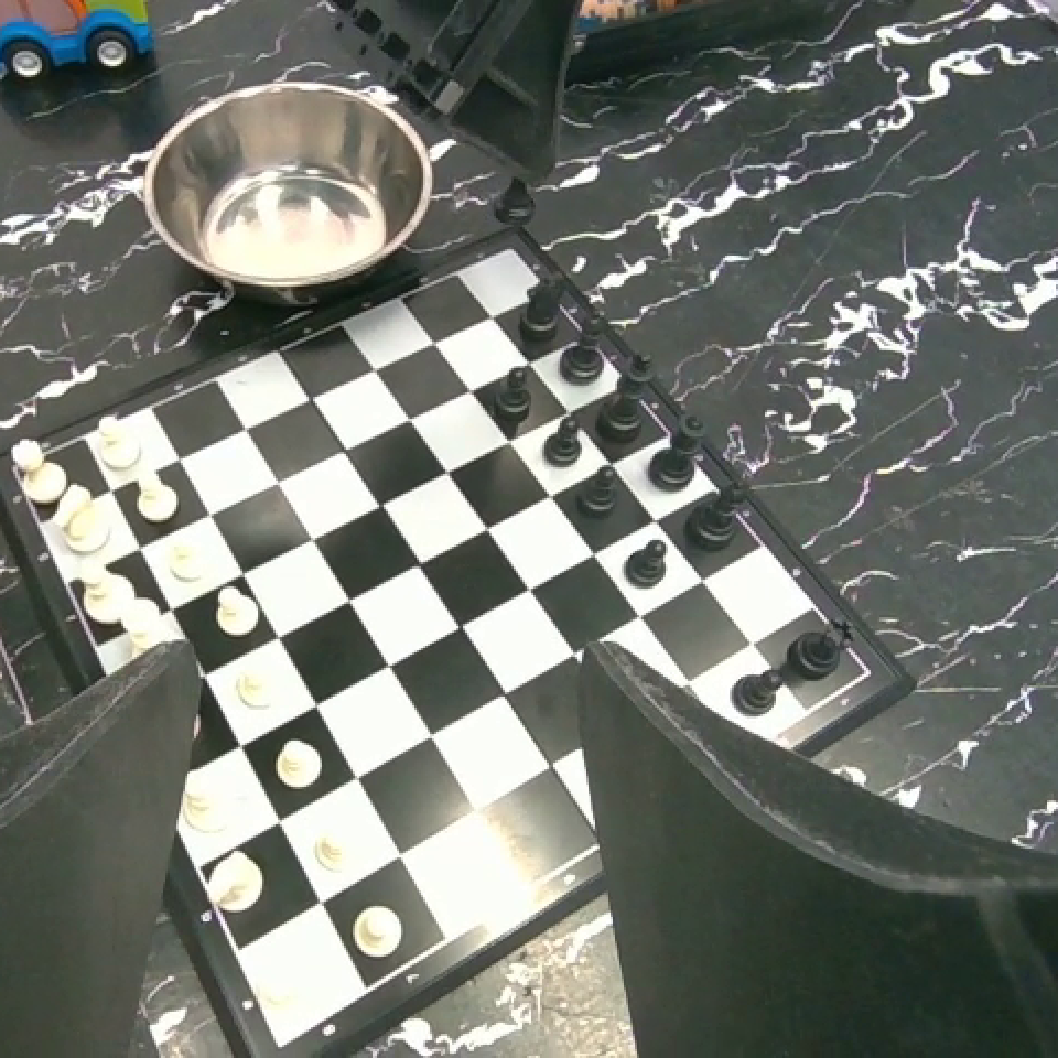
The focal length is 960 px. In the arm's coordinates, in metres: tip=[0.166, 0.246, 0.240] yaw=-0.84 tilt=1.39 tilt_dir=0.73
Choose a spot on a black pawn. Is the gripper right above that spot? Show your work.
Black pawn: pixel (671, 468)
Going straight down, the gripper lands at: (388, 899)
Offset right in the picture ≈ 0.117 m
Offset up in the picture ≈ 0.171 m
Picture right, in the arm's axes = (cos(yaw), sin(yaw)) = (cos(-0.84), sin(-0.84)) = (0.667, -0.745)
Picture up, in the arm's axes = (-sin(yaw), cos(yaw)) = (0.745, 0.667)
Move = offset right × picture right + offset up × picture up = 0.117 × (0.667, -0.745) + 0.171 × (0.745, 0.667) = (0.205, 0.027) m
Goal = tip + move = (0.166, 0.246) + (0.205, 0.027) = (0.371, 0.273) m
Length of the move = √(0.205² + 0.027²) = 0.207 m
Lined up (within 0.02 m)? 0.207 ≥ 0.02, so no
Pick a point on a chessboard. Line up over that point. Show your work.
Chessboard: pixel (411, 501)
Going straight down, the gripper lands at: (388, 899)
Offset right in the picture ≈ 0.008 m
Offset up in the picture ≈ 0.158 m
Picture right, in the arm's axes = (cos(yaw), sin(yaw)) = (cos(-0.84), sin(-0.84)) = (0.667, -0.745)
Picture up, in the arm's axes = (-sin(yaw), cos(yaw)) = (0.745, 0.667)
Move = offset right × picture right + offset up × picture up = 0.008 × (0.667, -0.745) + 0.158 × (0.745, 0.667) = (0.123, 0.099) m
Goal = tip + move = (0.166, 0.246) + (0.123, 0.099) = (0.289, 0.345) m
Length of the move = √(0.123² + 0.099²) = 0.158 m
Lined up before the move (within 0.02 m)? 0.158 ≥ 0.02, so no
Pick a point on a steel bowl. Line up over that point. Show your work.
Steel bowl: pixel (287, 181)
Going straight down, the gripper lands at: (388, 899)
Offset right in the picture ≈ -0.057 m
Offset up in the picture ≈ 0.356 m
Picture right, in the arm's axes = (cos(yaw), sin(yaw)) = (cos(-0.84), sin(-0.84)) = (0.667, -0.745)
Picture up, in the arm's axes = (-sin(yaw), cos(yaw)) = (0.745, 0.667)
Move = offset right × picture right + offset up × picture up = -0.057 × (0.667, -0.745) + 0.356 × (0.745, 0.667) = (0.227, 0.280) m
Goal = tip + move = (0.166, 0.246) + (0.227, 0.280) = (0.393, 0.526) m
Length of the move = √(0.227² + 0.280²) = 0.360 m
Lined up before the move (within 0.02 m)? 0.360 ≥ 0.02, so no
